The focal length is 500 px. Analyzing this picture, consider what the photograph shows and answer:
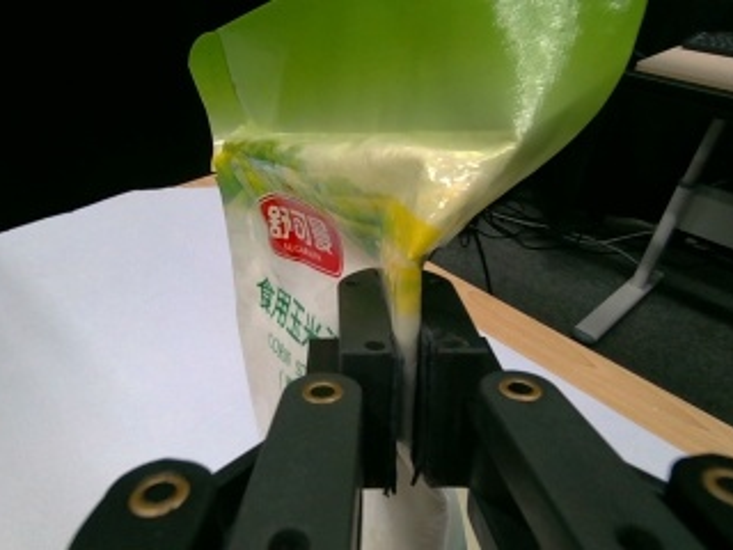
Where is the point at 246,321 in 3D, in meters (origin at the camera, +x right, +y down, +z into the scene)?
(-0.043, 0.017, 0.175)

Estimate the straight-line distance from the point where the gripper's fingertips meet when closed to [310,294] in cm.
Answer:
3.2

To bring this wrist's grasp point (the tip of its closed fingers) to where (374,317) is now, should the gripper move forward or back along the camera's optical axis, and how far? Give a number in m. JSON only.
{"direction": "back", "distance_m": 0.024}

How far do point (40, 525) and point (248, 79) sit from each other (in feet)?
0.969

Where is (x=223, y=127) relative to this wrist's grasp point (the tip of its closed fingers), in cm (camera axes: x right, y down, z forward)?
(-4.7, -4.9, 3.0)

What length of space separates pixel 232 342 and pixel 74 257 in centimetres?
20.7

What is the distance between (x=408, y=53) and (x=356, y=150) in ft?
0.063

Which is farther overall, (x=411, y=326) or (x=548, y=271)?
(x=548, y=271)

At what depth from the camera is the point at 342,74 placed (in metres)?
0.102

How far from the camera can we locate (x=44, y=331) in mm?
403

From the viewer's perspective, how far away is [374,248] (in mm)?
103

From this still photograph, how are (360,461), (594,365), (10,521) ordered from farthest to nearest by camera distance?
(594,365)
(10,521)
(360,461)

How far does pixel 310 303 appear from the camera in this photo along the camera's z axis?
13.8 centimetres

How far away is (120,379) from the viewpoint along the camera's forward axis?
37.1 centimetres

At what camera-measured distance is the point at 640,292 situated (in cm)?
158.4

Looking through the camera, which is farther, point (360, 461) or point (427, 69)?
point (427, 69)

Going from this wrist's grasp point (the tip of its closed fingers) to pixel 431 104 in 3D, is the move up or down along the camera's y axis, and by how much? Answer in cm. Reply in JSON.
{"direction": "up", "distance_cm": 3.7}

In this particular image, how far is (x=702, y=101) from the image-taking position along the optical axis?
0.904 meters

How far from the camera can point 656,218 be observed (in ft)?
6.045

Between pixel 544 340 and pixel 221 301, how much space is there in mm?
300

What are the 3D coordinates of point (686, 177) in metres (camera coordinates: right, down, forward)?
(0.885, -0.270, 1.403)

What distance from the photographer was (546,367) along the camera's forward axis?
0.438 metres

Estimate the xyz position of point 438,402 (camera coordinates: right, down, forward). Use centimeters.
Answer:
(1.1, 2.0, 7.9)

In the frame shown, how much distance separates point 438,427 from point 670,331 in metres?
1.686

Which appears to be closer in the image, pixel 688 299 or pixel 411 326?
pixel 411 326

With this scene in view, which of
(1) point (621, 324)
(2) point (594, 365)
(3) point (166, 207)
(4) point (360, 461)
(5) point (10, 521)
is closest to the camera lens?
(4) point (360, 461)

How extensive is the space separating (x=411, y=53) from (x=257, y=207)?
0.238ft
